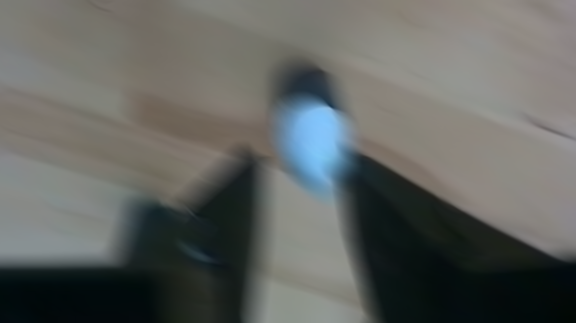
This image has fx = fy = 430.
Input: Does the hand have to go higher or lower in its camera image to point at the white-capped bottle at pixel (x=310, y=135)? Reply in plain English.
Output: Up in the wrist-cam view.
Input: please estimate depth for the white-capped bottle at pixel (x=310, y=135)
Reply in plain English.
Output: The depth is 0.10 m.
